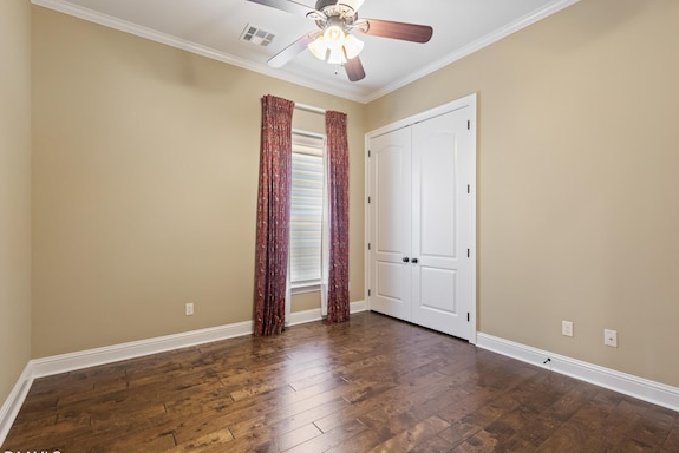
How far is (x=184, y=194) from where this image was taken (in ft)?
10.3

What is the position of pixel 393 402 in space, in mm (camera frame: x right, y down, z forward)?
(373, 1216, 2146)

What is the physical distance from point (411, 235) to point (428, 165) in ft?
2.84

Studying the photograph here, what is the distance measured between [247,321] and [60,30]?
3.16 m

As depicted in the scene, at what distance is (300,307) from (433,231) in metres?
1.88

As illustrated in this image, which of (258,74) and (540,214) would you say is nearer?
(540,214)

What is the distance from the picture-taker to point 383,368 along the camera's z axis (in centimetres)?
268

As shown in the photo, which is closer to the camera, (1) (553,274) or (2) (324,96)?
(1) (553,274)

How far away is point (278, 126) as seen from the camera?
3670 millimetres

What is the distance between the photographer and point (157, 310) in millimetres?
2994

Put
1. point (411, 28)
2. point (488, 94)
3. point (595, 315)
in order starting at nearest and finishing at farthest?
point (411, 28) < point (595, 315) < point (488, 94)

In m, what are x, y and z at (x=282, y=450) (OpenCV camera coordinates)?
(-0.31, 1.21, 1.67)

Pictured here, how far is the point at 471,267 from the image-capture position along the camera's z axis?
325 centimetres

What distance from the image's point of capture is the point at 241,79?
3.51 metres

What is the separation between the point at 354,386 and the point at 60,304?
2505 millimetres

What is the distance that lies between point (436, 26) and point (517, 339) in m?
3.00

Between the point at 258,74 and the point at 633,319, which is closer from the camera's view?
the point at 633,319

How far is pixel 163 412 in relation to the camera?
6.58 ft

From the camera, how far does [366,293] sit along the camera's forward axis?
4529mm

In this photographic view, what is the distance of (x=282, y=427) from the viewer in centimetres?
186

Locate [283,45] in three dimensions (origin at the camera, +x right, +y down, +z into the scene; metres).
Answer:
(-0.58, -1.90, 3.26)

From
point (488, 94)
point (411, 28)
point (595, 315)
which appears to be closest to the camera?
point (411, 28)

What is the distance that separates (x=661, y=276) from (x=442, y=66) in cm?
275
